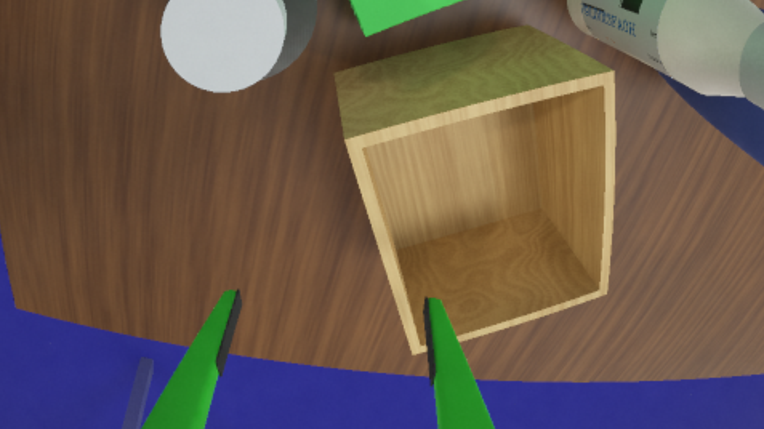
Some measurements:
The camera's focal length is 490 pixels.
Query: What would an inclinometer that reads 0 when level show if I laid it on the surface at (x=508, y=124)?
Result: 0°
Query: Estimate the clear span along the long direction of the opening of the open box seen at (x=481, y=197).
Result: 10.4cm
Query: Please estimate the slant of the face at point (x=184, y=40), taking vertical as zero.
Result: 90°
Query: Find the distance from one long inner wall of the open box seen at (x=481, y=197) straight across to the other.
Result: 9.0cm
